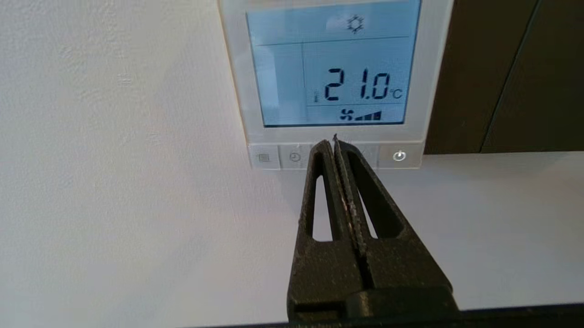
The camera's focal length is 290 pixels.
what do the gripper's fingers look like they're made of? black plastic
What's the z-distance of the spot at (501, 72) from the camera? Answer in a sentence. The z-distance from the camera to the spot at (501, 72) is 121 mm.
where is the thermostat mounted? it's mounted on a plain white wall.
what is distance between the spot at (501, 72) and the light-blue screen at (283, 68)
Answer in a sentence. The 3D distance between the spot at (501, 72) and the light-blue screen at (283, 68) comes to 91 mm.
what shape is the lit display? rectangular
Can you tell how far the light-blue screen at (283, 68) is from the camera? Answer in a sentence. The distance between the lens and the light-blue screen at (283, 68) is 124 mm.
